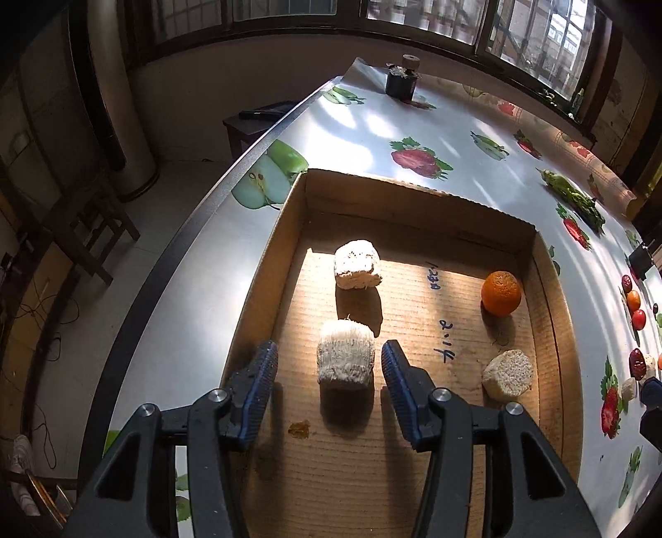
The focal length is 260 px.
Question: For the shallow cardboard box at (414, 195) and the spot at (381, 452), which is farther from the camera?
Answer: shallow cardboard box at (414, 195)

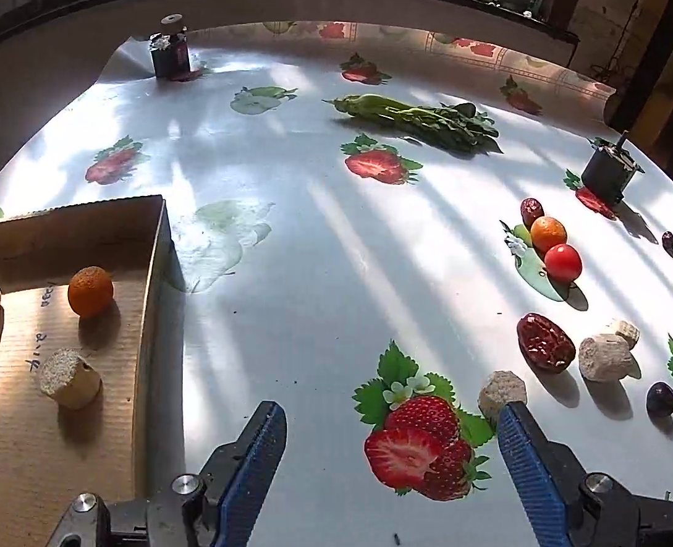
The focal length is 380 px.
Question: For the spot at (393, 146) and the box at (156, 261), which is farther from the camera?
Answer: spot at (393, 146)

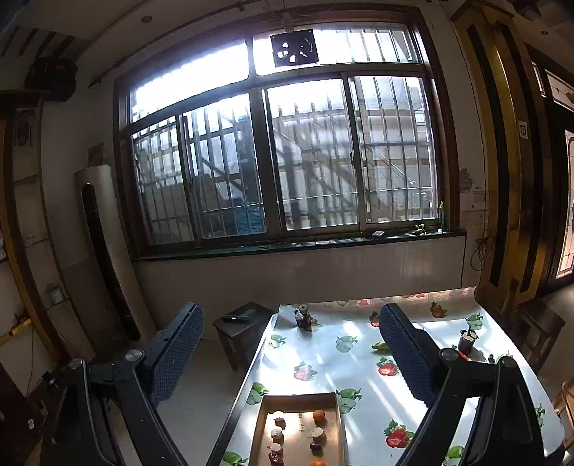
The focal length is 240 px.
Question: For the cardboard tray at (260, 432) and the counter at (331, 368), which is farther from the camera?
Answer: counter

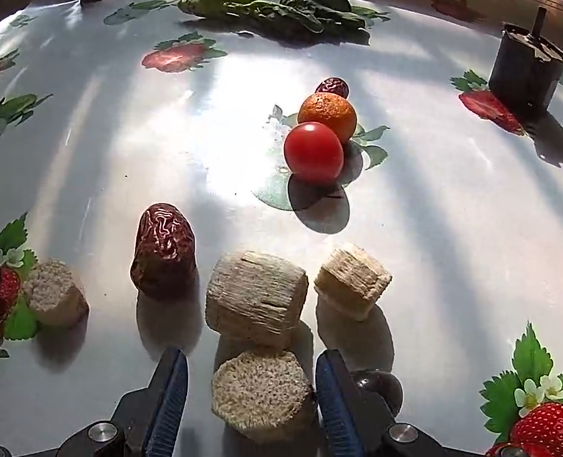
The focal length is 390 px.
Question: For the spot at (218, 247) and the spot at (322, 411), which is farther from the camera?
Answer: spot at (218, 247)

